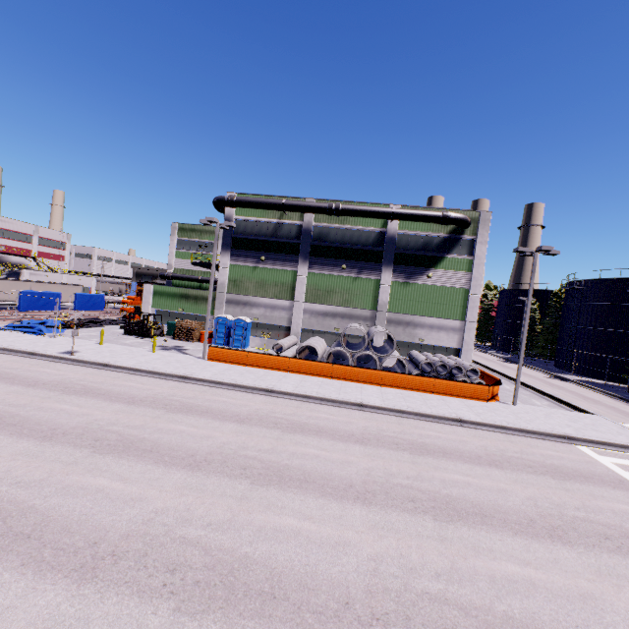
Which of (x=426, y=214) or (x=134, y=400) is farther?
(x=426, y=214)

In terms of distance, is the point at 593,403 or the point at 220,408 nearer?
the point at 220,408

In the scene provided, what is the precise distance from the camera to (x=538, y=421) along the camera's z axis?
677 inches

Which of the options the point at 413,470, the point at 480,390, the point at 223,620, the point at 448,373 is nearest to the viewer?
the point at 223,620

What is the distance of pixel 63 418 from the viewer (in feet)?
37.8

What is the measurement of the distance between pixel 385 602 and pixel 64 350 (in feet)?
76.4

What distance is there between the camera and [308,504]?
823 centimetres

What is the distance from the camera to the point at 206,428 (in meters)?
12.1

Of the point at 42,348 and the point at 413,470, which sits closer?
the point at 413,470

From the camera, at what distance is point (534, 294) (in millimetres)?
56688

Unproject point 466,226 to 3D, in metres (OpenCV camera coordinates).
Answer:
(13.50, -7.82, 27.97)

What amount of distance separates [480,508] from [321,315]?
22.6m

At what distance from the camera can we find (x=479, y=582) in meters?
6.41

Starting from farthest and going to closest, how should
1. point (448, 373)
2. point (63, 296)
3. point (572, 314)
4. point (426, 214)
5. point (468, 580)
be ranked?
1. point (63, 296)
2. point (572, 314)
3. point (426, 214)
4. point (448, 373)
5. point (468, 580)

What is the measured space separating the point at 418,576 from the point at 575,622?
109 inches

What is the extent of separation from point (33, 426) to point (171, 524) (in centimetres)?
738

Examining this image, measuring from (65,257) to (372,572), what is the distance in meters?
96.9

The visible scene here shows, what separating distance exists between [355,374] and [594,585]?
1479cm

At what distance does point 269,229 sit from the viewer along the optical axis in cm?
3120

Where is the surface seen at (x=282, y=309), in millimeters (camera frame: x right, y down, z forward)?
(-3156, -534, 31078)

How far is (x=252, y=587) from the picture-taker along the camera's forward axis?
5711 mm

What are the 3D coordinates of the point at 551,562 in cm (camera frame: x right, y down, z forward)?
(542, 567, 718)

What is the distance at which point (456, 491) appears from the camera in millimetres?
9672
